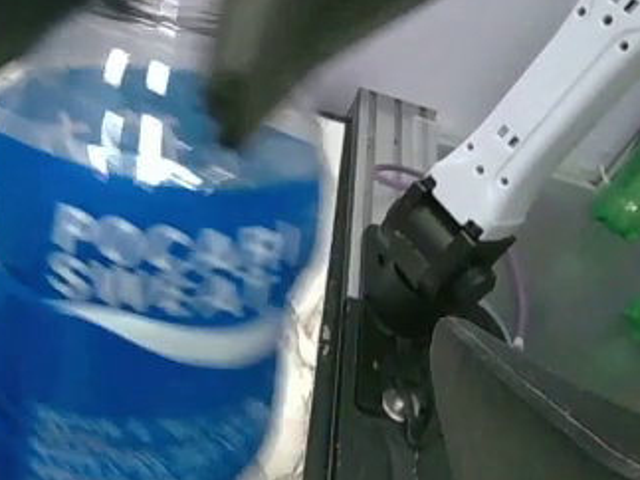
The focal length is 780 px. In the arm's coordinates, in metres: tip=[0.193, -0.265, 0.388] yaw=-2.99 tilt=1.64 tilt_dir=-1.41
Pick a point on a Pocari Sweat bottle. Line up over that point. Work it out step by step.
Pocari Sweat bottle: pixel (137, 252)
Where the gripper would land: (199, 336)
Offset right in the image ≈ -0.017 m
Offset up in the image ≈ -0.018 m, after correcting for the viewing angle (in raw pixels, the point is above the landing spot)
Image right, in the arm's axes = (cos(yaw), sin(yaw)) = (cos(-2.99), sin(-2.99)) = (-0.989, -0.151)
Image up, in the arm's axes = (-sin(yaw), cos(yaw)) = (0.151, -0.989)
Move = offset right * image right + offset up * image up = -0.017 * (-0.989, -0.151) + (-0.018) * (0.151, -0.989) = (0.014, 0.020) m
Goal = tip + move = (0.193, -0.265) + (0.014, 0.020) = (0.207, -0.245) m
Length of the move = sqrt(0.014^2 + 0.020^2) = 0.024 m
Lined up before moving (within 0.02 m)? 0.024 >= 0.02, so no
